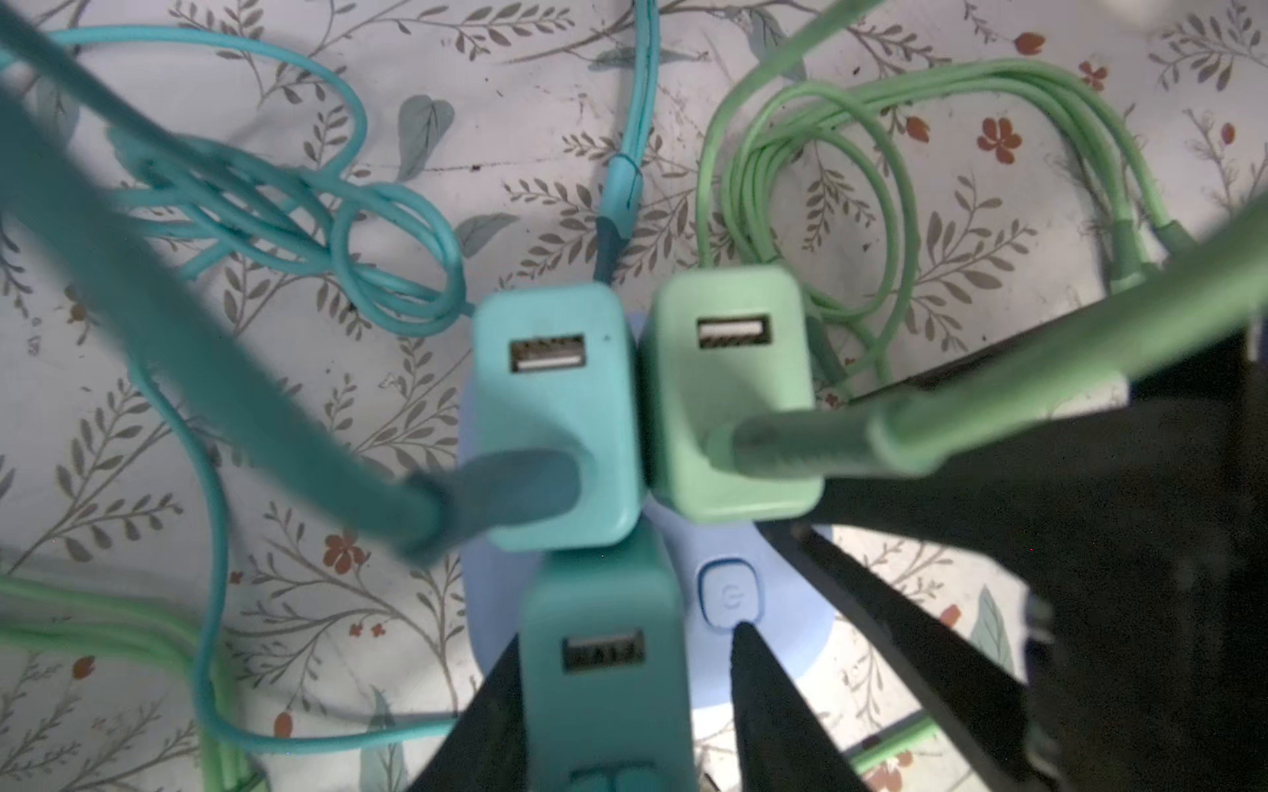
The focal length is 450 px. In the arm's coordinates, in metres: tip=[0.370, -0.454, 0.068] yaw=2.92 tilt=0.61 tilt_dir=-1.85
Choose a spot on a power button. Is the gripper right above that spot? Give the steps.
Power button: at (727, 602)
Where the gripper would land: (630, 652)
Gap right in the picture ≈ 0.026 m
Gap up in the picture ≈ 0.005 m
Picture right, in the arm's axes = (cos(yaw), sin(yaw)) = (cos(2.92), sin(2.92)) = (-0.976, 0.220)
Picture up, in the arm's axes = (-sin(yaw), cos(yaw)) = (-0.220, -0.976)
Move = gap right × picture right + gap up × picture up = 0.026 × (-0.976, 0.220) + 0.005 × (-0.220, -0.976) = (-0.026, 0.001) m
Target = tip + move = (0.370, -0.454) + (-0.026, 0.001) = (0.344, -0.453) m
Distance to move = √((-0.026)² + 0.001²) = 0.026 m
Lined up (within 0.02 m)? 0.026 ≥ 0.02, so no
